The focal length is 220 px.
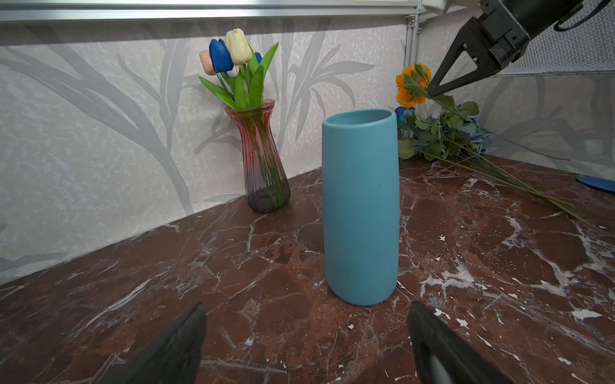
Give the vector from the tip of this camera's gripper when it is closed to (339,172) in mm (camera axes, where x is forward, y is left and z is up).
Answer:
(119, -34, 68)

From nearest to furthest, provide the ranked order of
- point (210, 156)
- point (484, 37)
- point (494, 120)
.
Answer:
point (484, 37) < point (210, 156) < point (494, 120)

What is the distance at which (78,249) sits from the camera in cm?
47.3

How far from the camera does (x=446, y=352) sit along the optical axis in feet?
0.223

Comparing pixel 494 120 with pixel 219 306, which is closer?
pixel 219 306

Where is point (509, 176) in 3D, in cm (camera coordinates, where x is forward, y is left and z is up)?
(47.2, -44.7, 2.9)

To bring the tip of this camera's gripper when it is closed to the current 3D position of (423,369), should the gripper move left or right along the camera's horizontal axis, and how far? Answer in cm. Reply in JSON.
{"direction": "right", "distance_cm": 4.5}

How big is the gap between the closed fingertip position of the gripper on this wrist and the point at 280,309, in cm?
22.3

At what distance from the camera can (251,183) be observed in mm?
467

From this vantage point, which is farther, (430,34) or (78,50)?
(430,34)

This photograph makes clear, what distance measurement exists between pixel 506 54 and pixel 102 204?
730 mm

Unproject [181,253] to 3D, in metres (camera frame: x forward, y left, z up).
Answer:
(0.411, 0.238, -0.112)

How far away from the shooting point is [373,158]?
20.0cm

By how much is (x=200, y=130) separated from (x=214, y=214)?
195 mm

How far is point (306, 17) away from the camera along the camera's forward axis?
56.4 cm

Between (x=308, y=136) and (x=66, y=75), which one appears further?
(x=308, y=136)

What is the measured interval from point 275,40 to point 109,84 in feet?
1.209

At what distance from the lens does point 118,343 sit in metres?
0.279

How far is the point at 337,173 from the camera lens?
0.216 meters

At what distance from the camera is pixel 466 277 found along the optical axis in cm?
29.8

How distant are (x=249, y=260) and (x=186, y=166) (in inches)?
11.85

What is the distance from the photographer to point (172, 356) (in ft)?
0.238

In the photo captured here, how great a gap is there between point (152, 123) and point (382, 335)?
0.562 m

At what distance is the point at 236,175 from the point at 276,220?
0.213 metres

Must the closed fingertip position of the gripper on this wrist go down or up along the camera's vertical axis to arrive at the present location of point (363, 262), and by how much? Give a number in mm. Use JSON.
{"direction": "down", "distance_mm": 26}

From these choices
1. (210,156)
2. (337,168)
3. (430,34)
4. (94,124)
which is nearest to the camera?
(337,168)

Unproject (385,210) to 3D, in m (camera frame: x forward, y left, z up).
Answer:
(0.225, -0.082, -0.019)
